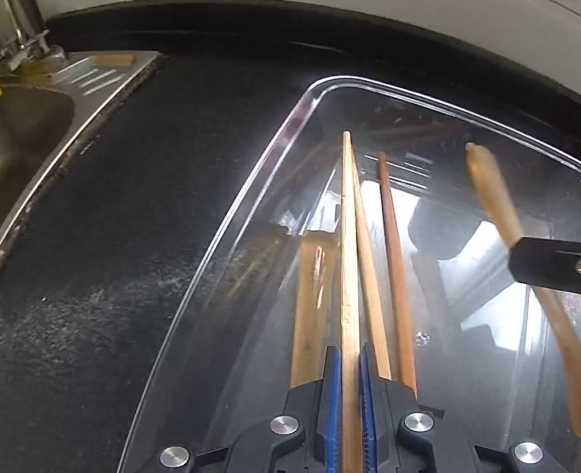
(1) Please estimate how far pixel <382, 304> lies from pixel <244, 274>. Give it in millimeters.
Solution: Close to 71 millimeters.
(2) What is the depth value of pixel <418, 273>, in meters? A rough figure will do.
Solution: The depth is 0.19 meters.
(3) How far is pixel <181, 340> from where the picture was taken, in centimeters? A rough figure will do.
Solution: About 13 centimeters from the camera.
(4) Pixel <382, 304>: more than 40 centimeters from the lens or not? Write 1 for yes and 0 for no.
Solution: 0
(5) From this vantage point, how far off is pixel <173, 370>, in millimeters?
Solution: That's 128 millimeters.
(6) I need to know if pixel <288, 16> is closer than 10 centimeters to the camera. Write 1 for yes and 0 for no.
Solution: 0
